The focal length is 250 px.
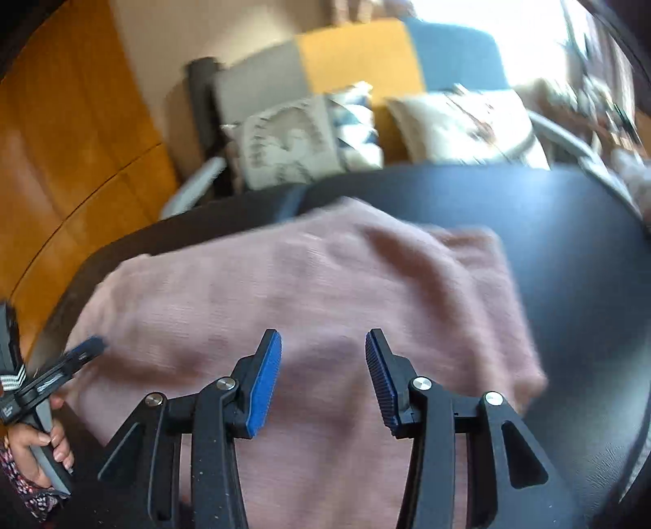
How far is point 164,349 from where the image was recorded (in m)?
0.161

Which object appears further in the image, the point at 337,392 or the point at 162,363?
the point at 162,363

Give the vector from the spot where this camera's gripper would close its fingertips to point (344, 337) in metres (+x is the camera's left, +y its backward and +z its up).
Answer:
(-0.013, -0.013, -0.002)

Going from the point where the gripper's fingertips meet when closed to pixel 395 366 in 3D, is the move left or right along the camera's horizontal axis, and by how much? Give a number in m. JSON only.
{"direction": "right", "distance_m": 0.027}

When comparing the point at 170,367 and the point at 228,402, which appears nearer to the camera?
the point at 228,402

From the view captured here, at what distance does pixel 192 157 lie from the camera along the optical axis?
1.150 meters

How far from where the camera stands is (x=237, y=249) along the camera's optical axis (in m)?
0.225

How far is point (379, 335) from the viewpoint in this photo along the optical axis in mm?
107

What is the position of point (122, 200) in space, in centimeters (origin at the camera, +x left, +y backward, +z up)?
(91.9, -84.3, 32.9)

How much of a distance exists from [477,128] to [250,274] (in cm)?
74.5

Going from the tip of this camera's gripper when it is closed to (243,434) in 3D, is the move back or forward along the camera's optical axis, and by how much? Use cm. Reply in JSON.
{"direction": "back", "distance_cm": 6.7}

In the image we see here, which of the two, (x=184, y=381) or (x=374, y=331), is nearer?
(x=374, y=331)

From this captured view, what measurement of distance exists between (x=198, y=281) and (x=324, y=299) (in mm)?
120

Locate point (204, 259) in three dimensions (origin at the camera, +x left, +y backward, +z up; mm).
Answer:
(116, -226, 12)

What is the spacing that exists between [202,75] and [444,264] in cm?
117.3

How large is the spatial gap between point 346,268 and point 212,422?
143 millimetres

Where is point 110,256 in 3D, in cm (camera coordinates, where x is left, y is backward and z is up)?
(56.3, -48.6, 3.9)

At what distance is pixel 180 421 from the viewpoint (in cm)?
6.1

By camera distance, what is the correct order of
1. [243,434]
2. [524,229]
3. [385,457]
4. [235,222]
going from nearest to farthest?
[243,434], [385,457], [524,229], [235,222]

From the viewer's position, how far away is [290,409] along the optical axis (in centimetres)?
12.4

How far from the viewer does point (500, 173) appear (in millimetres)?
283

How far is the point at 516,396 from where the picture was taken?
95 millimetres

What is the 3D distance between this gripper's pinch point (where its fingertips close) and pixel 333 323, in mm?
24

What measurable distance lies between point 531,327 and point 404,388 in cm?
15.0

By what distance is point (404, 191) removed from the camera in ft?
0.983

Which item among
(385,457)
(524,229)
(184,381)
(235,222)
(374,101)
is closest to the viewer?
(385,457)

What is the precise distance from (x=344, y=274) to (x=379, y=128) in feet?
2.349
